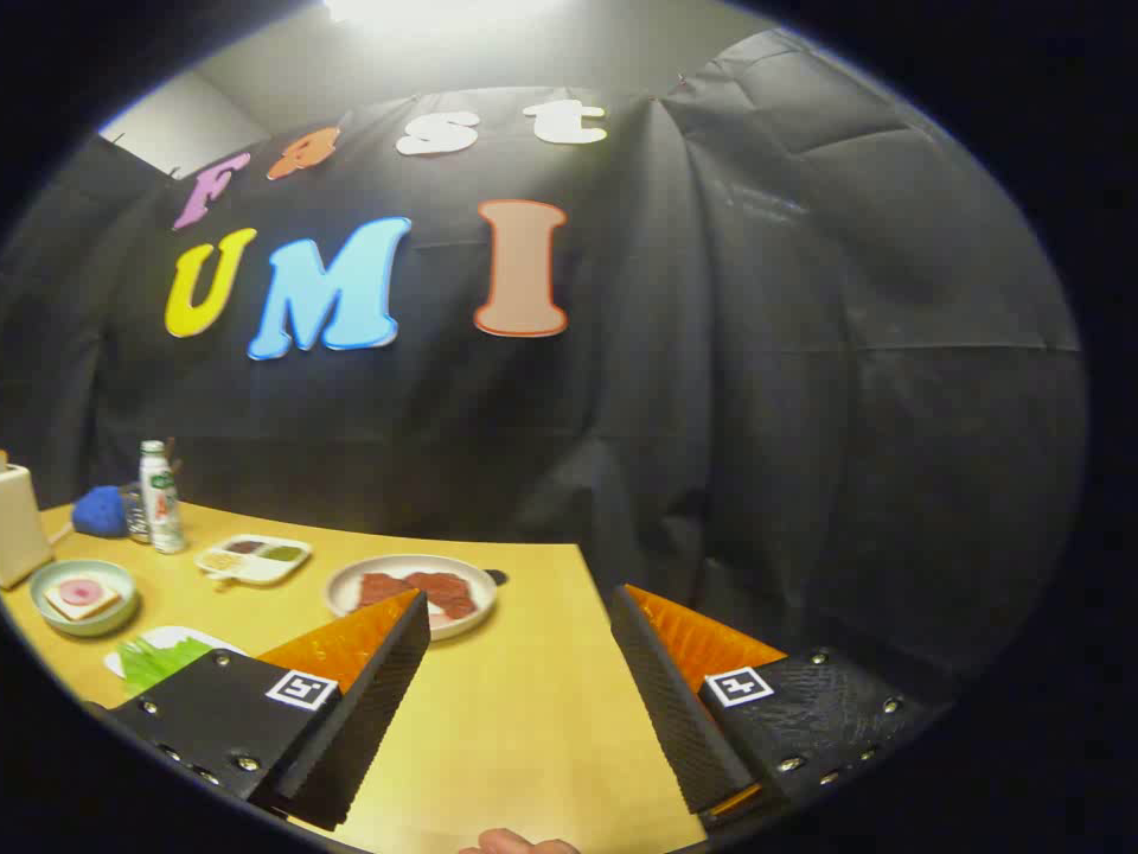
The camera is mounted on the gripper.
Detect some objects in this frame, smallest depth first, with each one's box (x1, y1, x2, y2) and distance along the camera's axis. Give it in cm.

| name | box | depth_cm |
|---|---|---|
| white round plate | [325, 555, 497, 642] | 41.0 |
| red meat slice | [354, 572, 413, 610] | 41.3 |
| red meat slice | [405, 573, 478, 619] | 42.4 |
| blue letter M | [248, 217, 411, 361] | 60.6 |
| orange letter I | [474, 199, 567, 337] | 61.3 |

